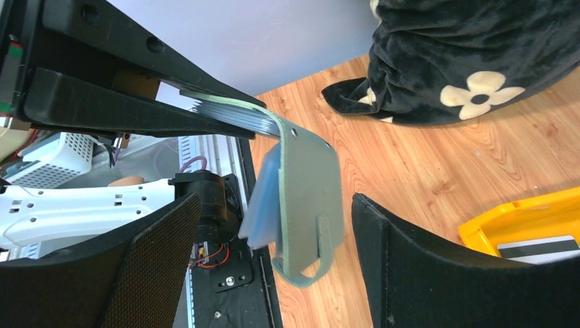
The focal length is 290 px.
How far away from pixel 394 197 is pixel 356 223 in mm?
342

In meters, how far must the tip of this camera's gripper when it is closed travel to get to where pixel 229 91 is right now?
0.07

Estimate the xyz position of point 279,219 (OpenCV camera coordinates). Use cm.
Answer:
(-0.4, 3.2, 16.5)

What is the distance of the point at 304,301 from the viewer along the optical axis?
1.380 feet

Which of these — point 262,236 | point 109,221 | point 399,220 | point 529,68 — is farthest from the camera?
point 529,68

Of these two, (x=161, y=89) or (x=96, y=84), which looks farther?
(x=161, y=89)

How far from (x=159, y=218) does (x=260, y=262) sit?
15.33 inches

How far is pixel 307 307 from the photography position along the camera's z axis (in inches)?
16.35

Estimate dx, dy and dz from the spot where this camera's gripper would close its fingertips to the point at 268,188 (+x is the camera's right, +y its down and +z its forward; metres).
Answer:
(-0.004, -0.005, 0.011)

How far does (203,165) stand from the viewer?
58.5 cm

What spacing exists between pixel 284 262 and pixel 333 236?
0.07m

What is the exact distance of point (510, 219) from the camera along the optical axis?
35.5 cm

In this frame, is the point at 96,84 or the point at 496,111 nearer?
the point at 96,84

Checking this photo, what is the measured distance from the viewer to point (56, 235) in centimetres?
34.4

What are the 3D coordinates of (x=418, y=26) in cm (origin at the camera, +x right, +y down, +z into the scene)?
(16.8, -17.3, 37.3)

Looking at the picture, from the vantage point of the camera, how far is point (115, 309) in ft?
0.25

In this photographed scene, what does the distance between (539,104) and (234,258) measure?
1.769 ft

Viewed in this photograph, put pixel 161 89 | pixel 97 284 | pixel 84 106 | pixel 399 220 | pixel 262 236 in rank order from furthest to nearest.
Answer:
pixel 161 89
pixel 262 236
pixel 84 106
pixel 399 220
pixel 97 284

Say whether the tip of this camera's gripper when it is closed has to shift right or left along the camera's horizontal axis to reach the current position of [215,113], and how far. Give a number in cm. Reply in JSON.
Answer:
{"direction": "left", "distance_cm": 3.8}

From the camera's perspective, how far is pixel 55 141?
2.097 ft

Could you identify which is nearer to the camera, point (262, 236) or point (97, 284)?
point (97, 284)

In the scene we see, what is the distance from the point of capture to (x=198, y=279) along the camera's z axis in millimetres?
478

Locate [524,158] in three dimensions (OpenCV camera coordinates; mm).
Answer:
(347, -5, 425)

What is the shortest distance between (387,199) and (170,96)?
0.50 metres

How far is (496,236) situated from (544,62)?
0.23 metres

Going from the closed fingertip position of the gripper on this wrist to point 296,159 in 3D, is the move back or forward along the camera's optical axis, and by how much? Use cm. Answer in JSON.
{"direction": "forward", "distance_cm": 2.0}

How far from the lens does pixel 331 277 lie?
426mm
